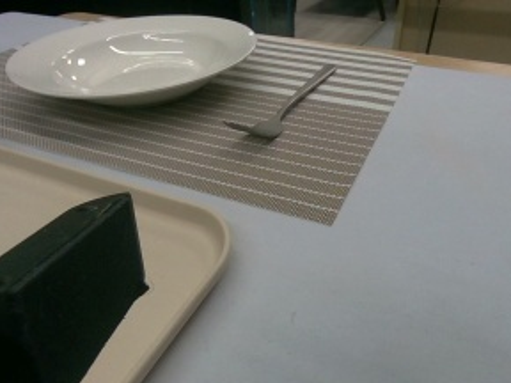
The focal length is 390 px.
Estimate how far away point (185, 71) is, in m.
0.379
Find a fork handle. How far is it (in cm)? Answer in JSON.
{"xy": [318, 78], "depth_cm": 37.7}
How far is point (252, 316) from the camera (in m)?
0.175
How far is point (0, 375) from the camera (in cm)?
5.9
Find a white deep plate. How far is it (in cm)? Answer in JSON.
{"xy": [132, 61], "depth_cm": 39.6}
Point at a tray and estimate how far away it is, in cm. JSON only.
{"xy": [0, 190], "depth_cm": 24.1}
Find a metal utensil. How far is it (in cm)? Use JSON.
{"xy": [268, 128], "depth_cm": 30.6}
